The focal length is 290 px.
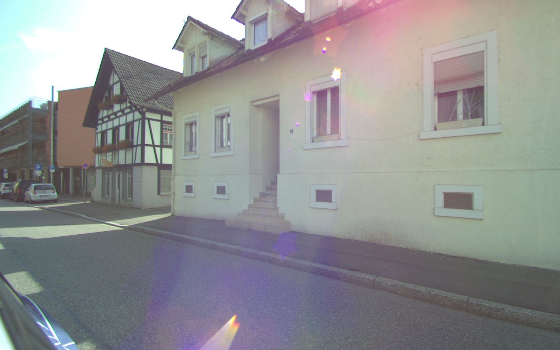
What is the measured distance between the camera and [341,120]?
733cm

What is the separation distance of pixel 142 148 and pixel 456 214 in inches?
578

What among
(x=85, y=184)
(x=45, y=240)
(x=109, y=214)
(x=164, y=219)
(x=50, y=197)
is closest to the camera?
(x=45, y=240)

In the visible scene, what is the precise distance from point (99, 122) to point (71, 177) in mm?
13353

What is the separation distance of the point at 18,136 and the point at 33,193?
21.4m

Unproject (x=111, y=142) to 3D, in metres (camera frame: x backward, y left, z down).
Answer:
(-18.60, 10.47, -1.98)

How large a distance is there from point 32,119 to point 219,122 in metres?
36.9

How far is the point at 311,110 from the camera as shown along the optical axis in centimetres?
796

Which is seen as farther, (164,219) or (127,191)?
(127,191)

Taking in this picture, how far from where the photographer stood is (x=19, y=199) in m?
24.4

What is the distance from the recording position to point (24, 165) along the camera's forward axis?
3416 cm

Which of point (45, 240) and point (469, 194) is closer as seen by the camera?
point (469, 194)

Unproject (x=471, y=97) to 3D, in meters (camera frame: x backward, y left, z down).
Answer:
(-5.85, -3.94, -1.49)

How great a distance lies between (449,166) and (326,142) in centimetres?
285

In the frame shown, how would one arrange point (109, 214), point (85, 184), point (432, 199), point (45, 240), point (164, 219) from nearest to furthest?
point (432, 199), point (45, 240), point (164, 219), point (109, 214), point (85, 184)

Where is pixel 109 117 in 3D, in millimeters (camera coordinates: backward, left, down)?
(-18836, 10741, -3569)

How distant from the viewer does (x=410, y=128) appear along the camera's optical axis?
620cm

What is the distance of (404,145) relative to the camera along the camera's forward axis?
627 cm

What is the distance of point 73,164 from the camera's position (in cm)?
2918

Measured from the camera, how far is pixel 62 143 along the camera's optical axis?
97.6 ft

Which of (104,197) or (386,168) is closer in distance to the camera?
(386,168)

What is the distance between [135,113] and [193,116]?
6.25m

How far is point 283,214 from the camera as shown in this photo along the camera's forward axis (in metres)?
8.43
